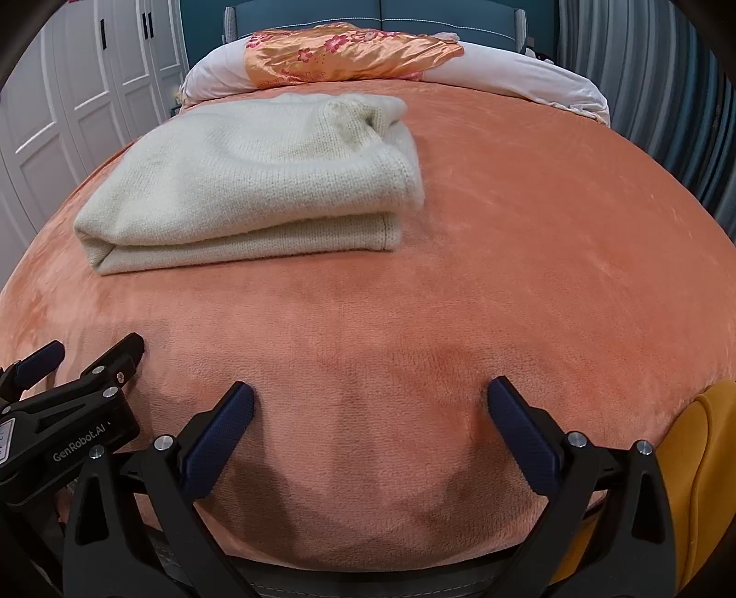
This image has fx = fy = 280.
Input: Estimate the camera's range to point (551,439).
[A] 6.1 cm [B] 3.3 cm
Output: [A] 6.1 cm
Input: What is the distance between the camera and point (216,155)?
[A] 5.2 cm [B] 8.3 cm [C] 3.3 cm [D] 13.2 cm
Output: [D] 13.2 cm
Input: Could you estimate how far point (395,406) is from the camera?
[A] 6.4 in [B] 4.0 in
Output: [B] 4.0 in
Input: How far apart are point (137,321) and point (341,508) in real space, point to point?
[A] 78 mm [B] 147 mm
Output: [B] 147 mm
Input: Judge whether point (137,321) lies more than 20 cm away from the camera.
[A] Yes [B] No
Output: [B] No
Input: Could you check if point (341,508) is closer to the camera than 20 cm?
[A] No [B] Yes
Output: [B] Yes
